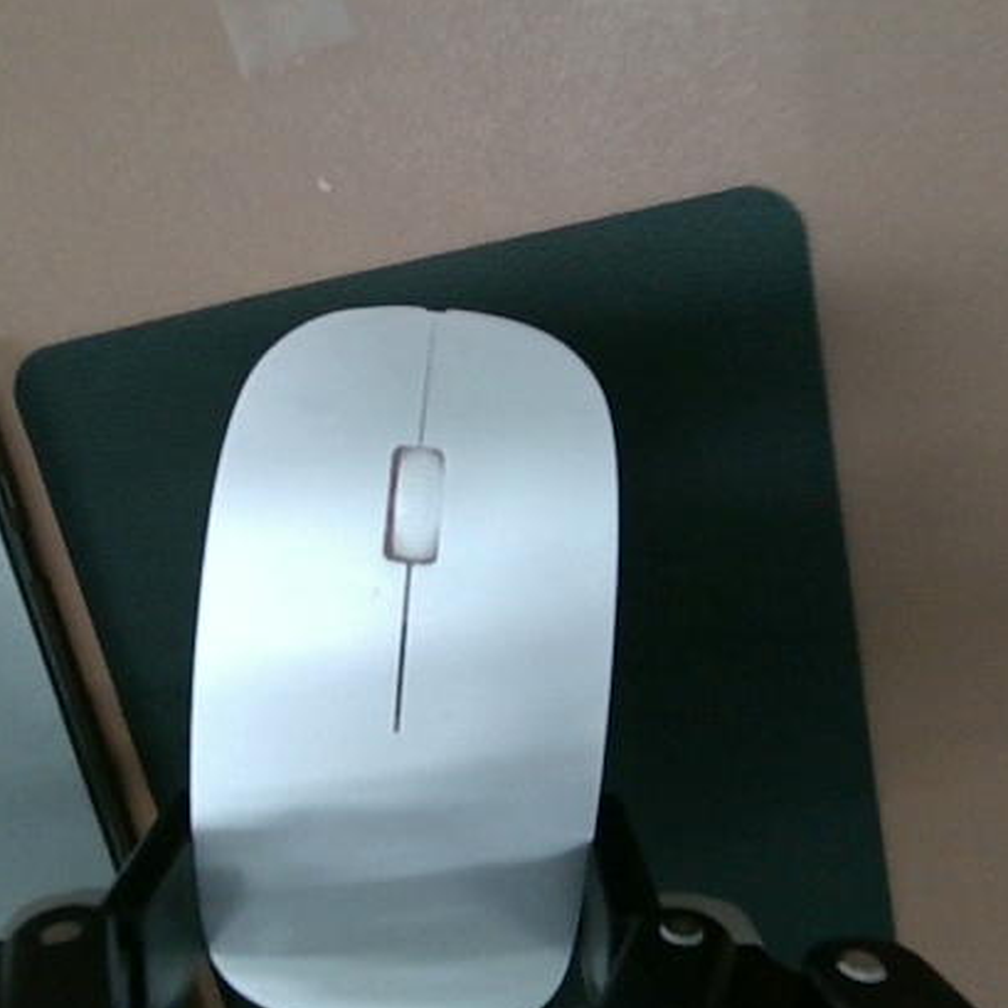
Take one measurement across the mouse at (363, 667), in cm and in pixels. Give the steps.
Real span ~ 5.6 cm
Opposite edges: (196, 655), (609, 687)
Span in the image = sqrt((609 - 196)**2 + (687 - 655)**2) = 414 px
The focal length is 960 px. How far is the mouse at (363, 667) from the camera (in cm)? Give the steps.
Depth = focal length * real span / span in the image = 960 * 5.6 / 414 = 13.0 cm
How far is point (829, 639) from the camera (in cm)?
19.5
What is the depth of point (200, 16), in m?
0.175
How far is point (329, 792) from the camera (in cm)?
13.0
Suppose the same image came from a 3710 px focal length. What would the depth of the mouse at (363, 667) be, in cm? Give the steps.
Depth = focal length * real span / span in the image = 3710 * 5.6 / 414 = 50.2 cm
